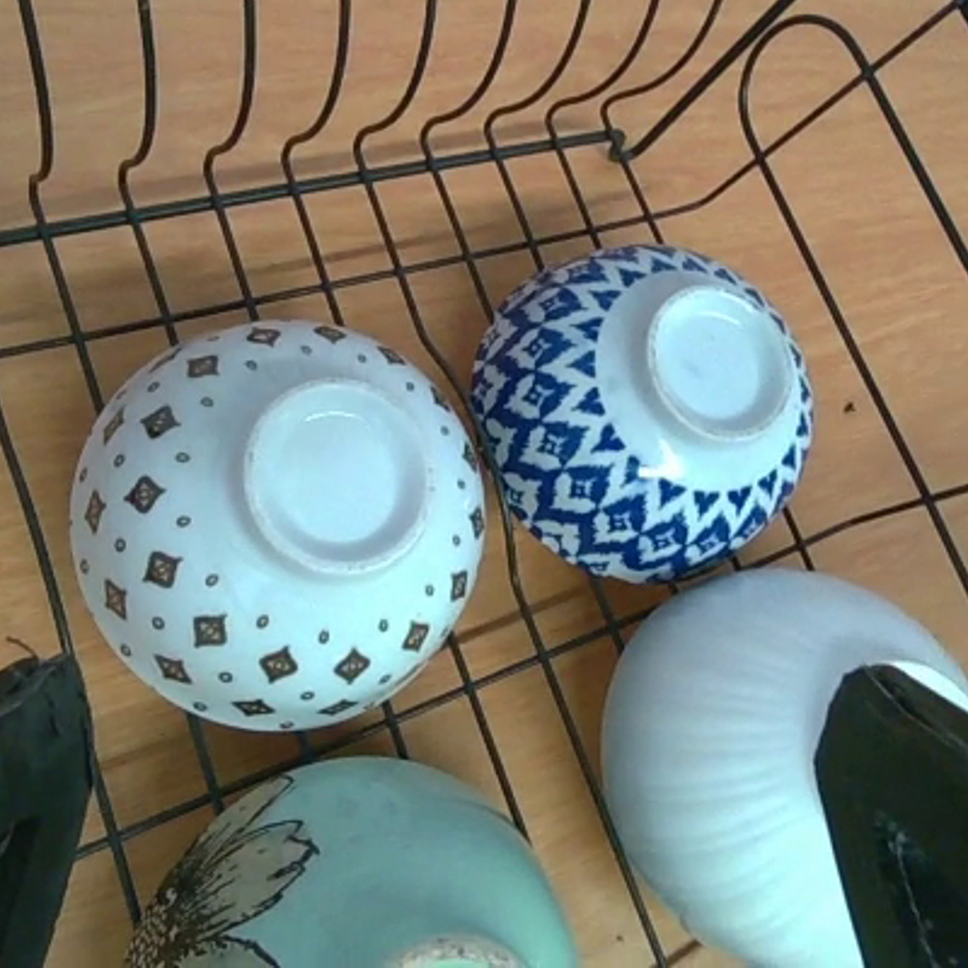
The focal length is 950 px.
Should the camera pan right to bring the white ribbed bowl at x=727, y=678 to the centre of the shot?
yes
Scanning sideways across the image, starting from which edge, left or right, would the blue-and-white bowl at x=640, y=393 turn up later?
left
